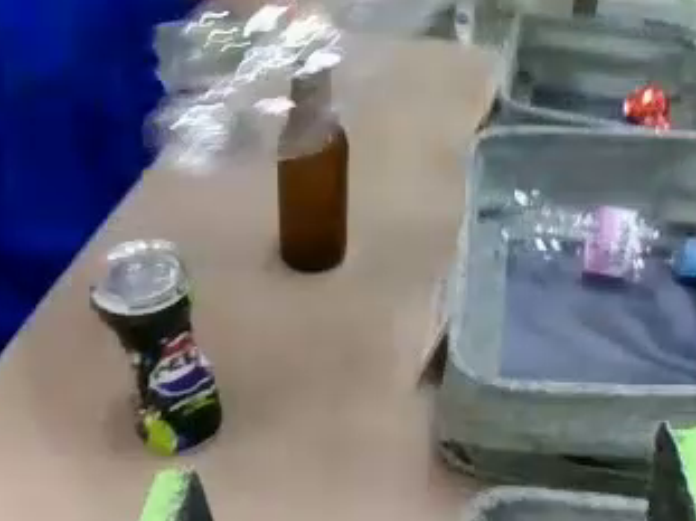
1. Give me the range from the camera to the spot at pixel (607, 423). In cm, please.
Around 42.3 cm.
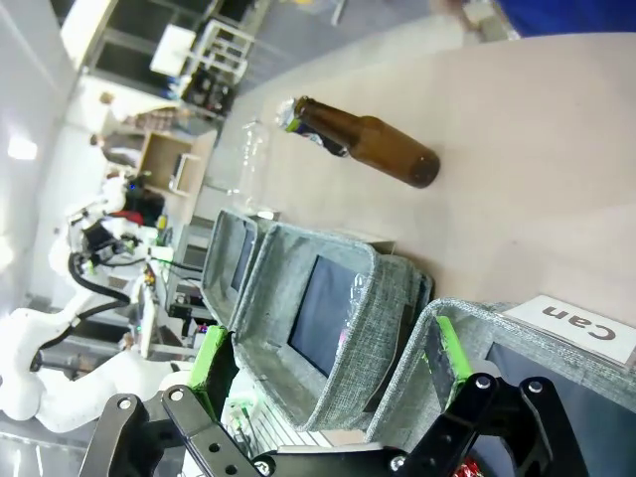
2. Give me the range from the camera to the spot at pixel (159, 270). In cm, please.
Around 213.2 cm.
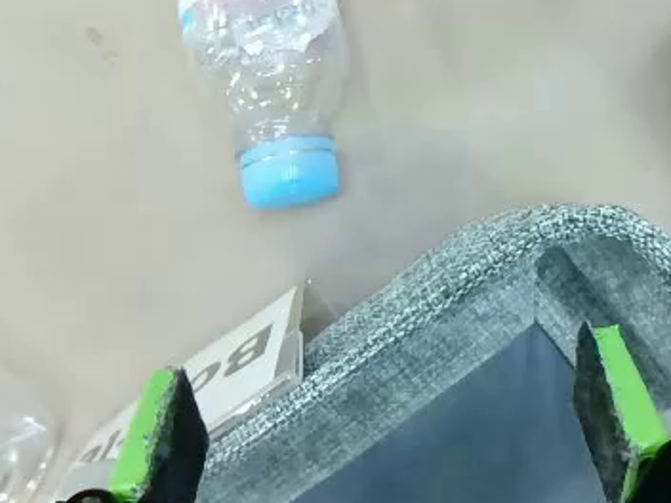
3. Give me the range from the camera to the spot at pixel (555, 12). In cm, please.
Around 23.8 cm.
